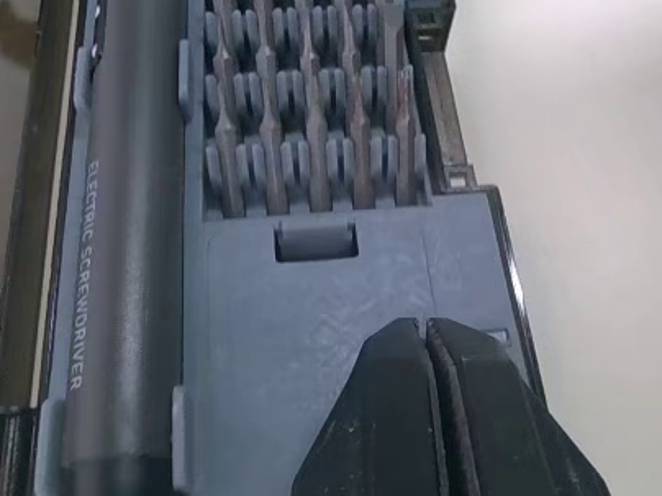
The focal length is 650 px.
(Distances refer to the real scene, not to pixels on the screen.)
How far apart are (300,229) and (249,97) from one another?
0.113 feet

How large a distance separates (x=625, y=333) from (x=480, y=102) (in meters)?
0.061

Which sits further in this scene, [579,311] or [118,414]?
[579,311]

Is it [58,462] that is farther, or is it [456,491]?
[58,462]

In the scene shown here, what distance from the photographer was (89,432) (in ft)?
0.310

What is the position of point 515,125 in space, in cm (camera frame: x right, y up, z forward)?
(4.2, 2.8, 14.7)

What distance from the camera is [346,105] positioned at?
13.6 centimetres

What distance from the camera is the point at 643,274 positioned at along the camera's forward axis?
130 mm

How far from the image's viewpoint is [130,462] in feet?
0.302

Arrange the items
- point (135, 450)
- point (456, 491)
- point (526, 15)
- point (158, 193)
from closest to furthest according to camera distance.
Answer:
point (456, 491), point (135, 450), point (158, 193), point (526, 15)

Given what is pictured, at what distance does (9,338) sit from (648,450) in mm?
117

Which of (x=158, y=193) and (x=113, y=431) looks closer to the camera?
(x=113, y=431)

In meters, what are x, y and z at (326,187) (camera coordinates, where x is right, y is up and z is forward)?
(-0.001, 0.011, 0.123)

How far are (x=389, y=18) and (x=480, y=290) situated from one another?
0.213 ft

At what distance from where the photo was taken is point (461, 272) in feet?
0.376

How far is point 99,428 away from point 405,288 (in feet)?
0.176

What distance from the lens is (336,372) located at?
0.104m

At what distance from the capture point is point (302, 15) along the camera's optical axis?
0.145m

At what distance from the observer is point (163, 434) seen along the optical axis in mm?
96

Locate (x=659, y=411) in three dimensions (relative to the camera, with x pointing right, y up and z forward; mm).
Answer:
(62, -31, 117)

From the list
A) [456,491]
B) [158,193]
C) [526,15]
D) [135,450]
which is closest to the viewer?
[456,491]

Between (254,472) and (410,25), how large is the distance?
102mm

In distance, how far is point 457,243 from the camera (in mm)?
117
